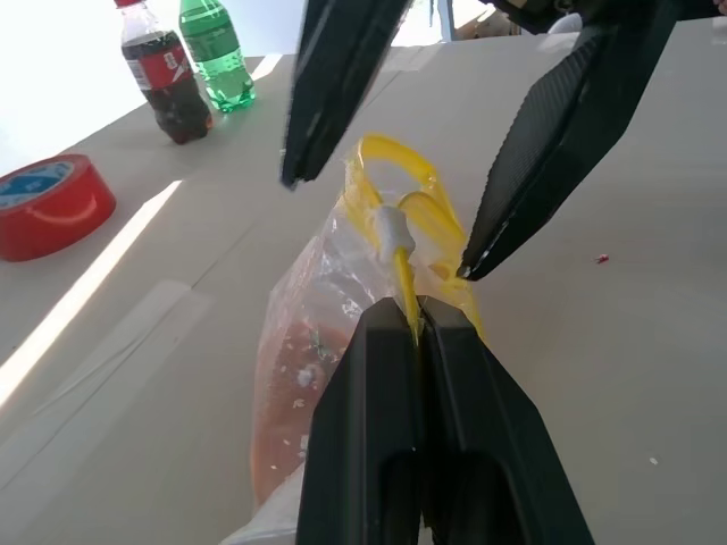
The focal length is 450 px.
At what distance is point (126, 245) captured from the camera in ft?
1.237

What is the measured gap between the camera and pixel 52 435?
0.235 metres

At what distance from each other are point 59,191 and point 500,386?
44.0cm

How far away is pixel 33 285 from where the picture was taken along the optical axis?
14.20 inches

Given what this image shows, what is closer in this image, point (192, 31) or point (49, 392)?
point (49, 392)

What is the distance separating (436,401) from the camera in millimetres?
67

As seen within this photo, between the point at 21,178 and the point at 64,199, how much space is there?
83mm

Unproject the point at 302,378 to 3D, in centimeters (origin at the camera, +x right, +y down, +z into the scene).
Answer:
(-2.5, 4.2, 18.4)

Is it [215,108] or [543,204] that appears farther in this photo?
[215,108]

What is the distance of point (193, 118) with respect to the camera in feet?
1.666

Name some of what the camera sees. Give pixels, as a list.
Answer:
- clear plastic bag [340,342]

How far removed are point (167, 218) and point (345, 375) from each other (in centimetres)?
37.7

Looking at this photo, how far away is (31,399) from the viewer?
26.0 centimetres

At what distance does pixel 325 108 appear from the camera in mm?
81

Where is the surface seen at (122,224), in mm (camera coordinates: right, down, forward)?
(-222, -48, 410)

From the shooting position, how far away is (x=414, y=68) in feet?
1.785

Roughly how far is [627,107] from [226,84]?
0.547 meters

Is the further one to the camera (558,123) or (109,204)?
(109,204)
